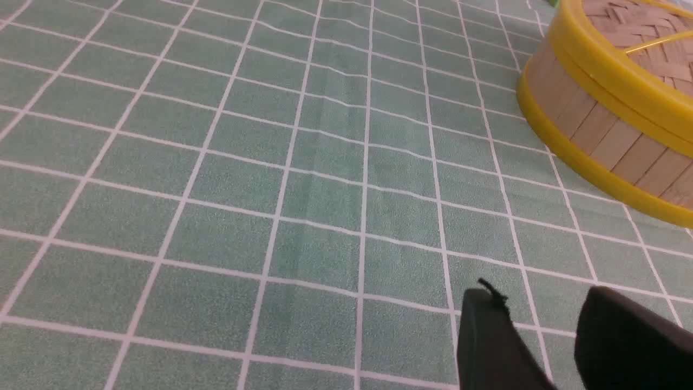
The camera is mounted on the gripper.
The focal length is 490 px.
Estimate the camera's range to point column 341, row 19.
431 mm
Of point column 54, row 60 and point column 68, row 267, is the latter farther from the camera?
No
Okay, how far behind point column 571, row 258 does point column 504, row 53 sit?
172 mm
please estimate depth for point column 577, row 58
336 mm
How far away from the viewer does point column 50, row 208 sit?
229 mm
